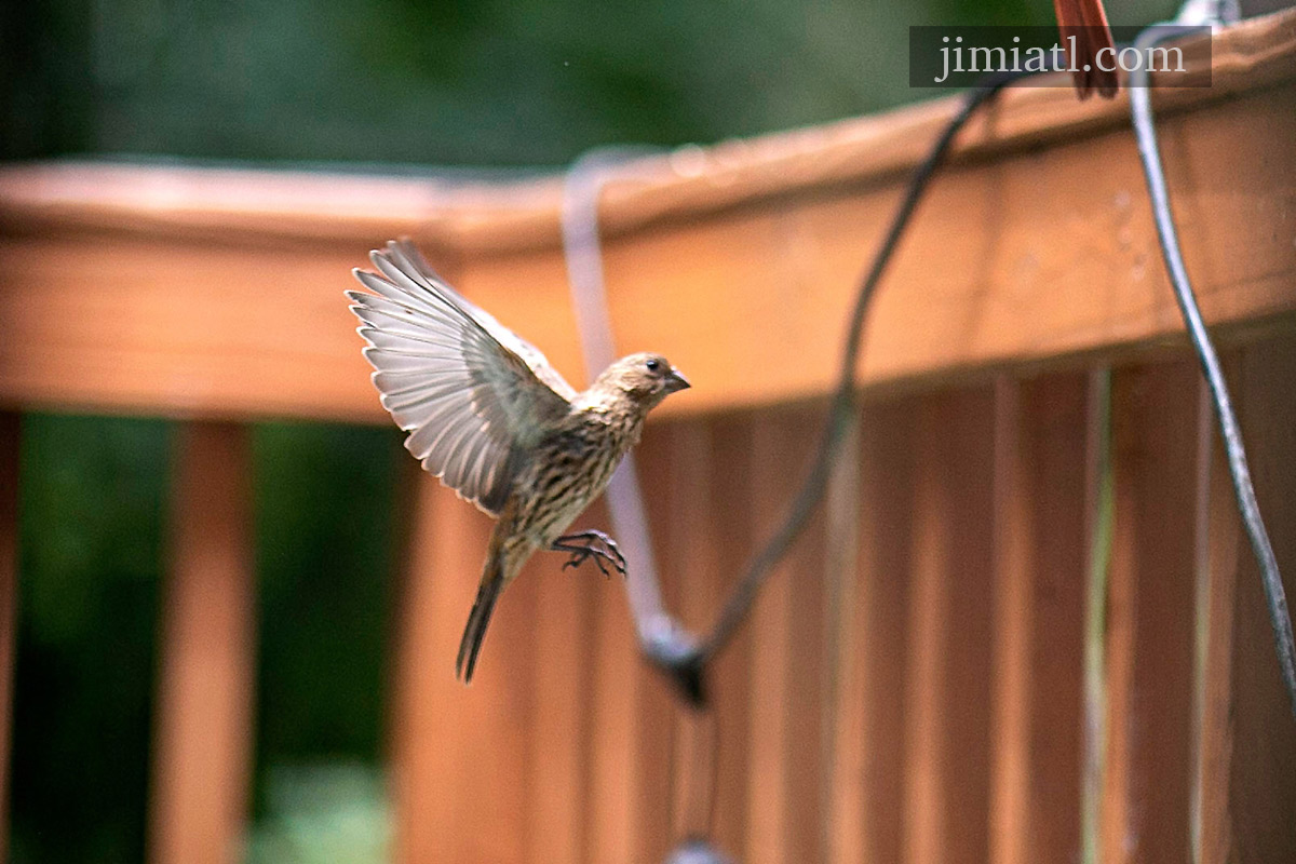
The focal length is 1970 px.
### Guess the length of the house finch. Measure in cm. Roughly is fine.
14 cm

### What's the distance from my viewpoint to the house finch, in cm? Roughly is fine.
71 cm

